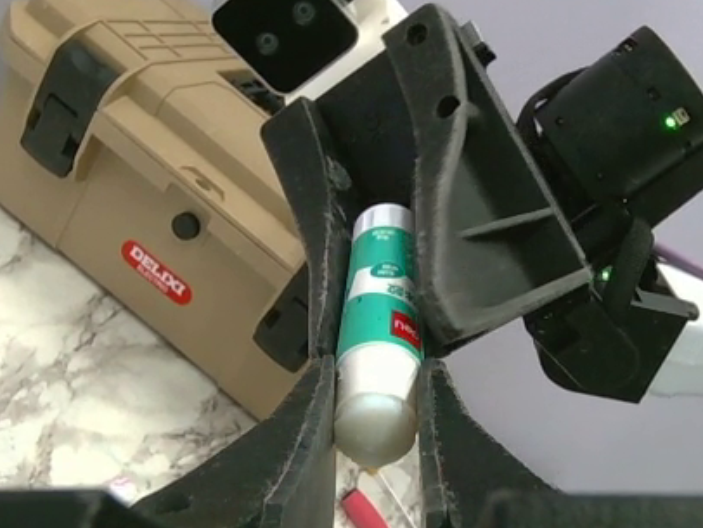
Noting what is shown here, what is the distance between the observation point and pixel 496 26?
2.334 feet

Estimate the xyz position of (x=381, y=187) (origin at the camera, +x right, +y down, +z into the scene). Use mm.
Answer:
(11, -26, 233)

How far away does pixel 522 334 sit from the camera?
796 millimetres

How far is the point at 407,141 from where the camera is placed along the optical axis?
0.228 m

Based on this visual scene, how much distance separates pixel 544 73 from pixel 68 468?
0.576 m

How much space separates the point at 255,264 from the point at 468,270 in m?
0.409

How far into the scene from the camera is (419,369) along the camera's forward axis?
0.446 ft

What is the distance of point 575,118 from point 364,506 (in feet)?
1.511

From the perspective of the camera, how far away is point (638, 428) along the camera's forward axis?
787mm

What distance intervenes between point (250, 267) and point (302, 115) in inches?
14.31

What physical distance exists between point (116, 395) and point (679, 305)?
1.518ft

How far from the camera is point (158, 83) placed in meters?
0.577

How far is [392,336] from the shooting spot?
0.475 feet

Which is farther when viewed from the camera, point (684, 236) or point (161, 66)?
point (684, 236)

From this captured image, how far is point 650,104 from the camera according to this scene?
260mm

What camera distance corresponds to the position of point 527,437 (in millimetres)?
837

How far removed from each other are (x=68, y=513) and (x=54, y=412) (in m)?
0.566

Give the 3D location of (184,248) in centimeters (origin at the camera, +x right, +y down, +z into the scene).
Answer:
(-14.5, -1.3, 60.8)

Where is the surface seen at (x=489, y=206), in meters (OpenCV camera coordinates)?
(0.042, -0.017, 0.204)

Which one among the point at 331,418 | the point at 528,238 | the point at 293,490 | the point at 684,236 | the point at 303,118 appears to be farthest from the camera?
the point at 684,236

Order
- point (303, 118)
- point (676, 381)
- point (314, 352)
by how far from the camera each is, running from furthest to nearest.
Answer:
point (676, 381) → point (303, 118) → point (314, 352)

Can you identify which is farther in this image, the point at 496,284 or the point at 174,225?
the point at 174,225

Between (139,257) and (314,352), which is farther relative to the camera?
(139,257)
